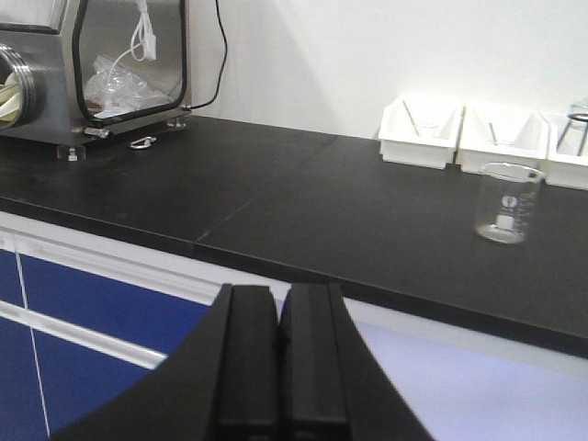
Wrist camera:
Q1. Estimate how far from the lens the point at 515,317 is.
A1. The camera is 47 centimeters from the point at 515,317.

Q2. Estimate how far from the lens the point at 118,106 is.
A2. The camera is 105 centimeters from the point at 118,106.

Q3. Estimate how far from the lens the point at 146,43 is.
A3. The camera is 108 centimeters from the point at 146,43.

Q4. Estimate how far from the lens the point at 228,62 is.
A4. The camera is 129 centimeters from the point at 228,62.

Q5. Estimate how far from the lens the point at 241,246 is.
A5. The camera is 58 centimeters from the point at 241,246.

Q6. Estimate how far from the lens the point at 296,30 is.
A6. The camera is 120 centimeters from the point at 296,30.

